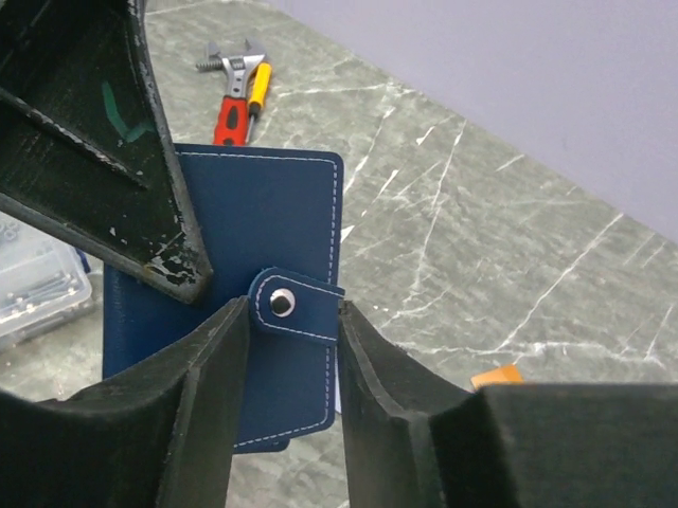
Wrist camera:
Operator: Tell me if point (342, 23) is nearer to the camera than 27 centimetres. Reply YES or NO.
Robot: NO
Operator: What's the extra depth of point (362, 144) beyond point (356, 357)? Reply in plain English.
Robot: Along the optical axis, point (362, 144) is offset behind point (356, 357) by 49.0 centimetres.
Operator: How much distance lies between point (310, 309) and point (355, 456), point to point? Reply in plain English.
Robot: The distance from point (310, 309) to point (355, 456) is 6.4 centimetres.
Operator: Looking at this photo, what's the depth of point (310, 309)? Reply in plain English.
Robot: From where the picture was taken, point (310, 309) is about 15.4 centimetres away.
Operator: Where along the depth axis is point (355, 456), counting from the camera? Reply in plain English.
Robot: Point (355, 456) appears at a camera distance of 9.5 centimetres.
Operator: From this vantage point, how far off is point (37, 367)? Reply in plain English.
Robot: In this image, the depth of point (37, 367) is roughly 35.7 centimetres.
